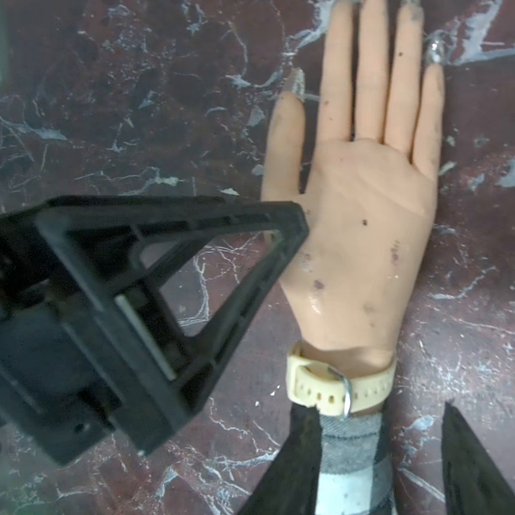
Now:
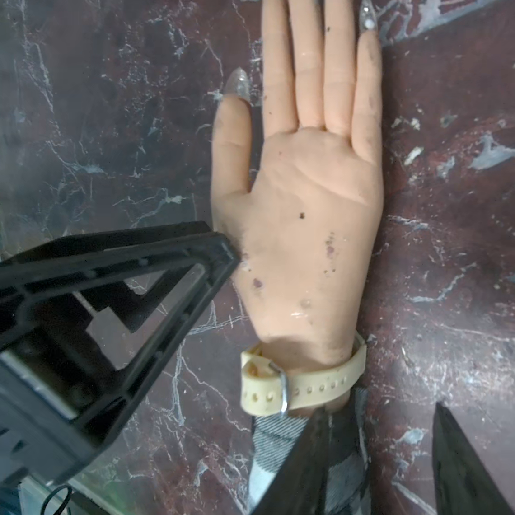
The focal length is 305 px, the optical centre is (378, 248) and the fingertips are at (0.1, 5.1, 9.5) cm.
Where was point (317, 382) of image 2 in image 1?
[372, 385]
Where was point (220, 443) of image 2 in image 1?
[198, 446]
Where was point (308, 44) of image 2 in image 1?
[377, 63]
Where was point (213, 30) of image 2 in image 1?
[239, 15]
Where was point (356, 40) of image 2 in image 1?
[423, 68]
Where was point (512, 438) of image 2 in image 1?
out of view
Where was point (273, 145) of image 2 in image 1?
[333, 150]
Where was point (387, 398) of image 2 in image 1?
[400, 388]
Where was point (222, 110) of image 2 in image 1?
[283, 107]
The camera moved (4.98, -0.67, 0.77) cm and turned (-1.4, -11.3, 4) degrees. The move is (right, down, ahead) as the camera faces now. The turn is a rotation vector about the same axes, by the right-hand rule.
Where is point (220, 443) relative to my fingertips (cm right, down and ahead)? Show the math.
Match in image 1: (198, 446)
Lens distortion: small
Without the rotation = (198, 446) rotated by (1.4, 11.3, -4) degrees = (286, 429)
Shift in x = 286 - 220 = 66 px
Pixels from centre = 286 - 378 = -92 px
Depth = (focal length * move right - pixels from centre * move ahead) / shift = (305 * 4.98 - (-92) * 0.77) / 66 = (1518.9 - (-70.84)) / 66 = 1589.74 / 66 = 24.1 cm
Right of the camera ~ -12.5 cm
Down from the camera ~ 14.4 cm
From the fingertips = (right, down, depth) - fingertips = (-12.5, 14.4, 24.1) - (0.1, 5.1, 9.5) = (-12.6, 9.3, 14.6) cm
If I closed now, would that point be between the fingertips? no
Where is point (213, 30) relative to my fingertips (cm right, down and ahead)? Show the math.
Match in image 1: (239, 15)
Lens distortion: small
Without the rotation = (239, 15) rotated by (1.4, 11.3, -4) degrees = (290, 28)
Shift in x = 290 - 213 = 77 px
Pixels from centre = 290 - 378 = -88 px
Depth = (focal length * move right - pixels from centre * move ahead) / shift = (305 * 4.98 - (-88) * 0.77) / 77 = (1518.9 - (-67.76)) / 77 = 1586.66 / 77 = 20.6 cm
Right of the camera ~ -11.2 cm
Down from the camera ~ -13.7 cm
From the fingertips = (right, down, depth) - fingertips = (-11.2, -13.7, 20.6) - (0.1, 5.1, 9.5) = (-11.3, -18.8, 11.1) cm
If I closed now, would that point be between the fingertips? no
